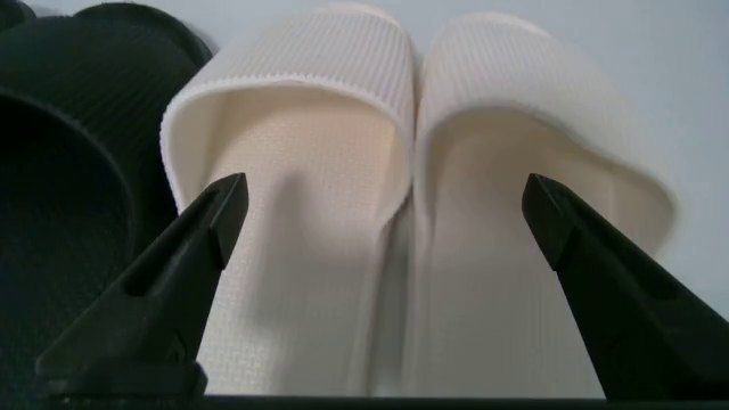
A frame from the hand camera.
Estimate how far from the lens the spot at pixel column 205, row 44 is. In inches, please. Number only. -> 8.5
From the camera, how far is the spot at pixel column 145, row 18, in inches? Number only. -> 8.0
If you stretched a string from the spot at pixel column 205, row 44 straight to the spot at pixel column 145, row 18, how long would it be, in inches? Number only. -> 1.3
